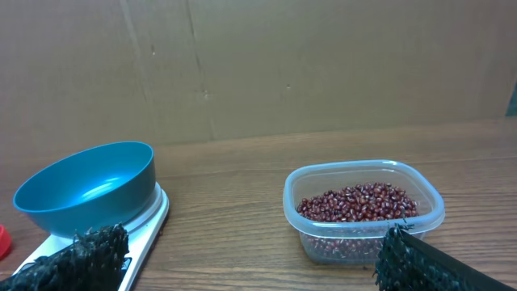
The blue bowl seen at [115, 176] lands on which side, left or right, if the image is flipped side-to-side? right
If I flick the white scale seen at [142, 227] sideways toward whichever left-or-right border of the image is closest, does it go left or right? left
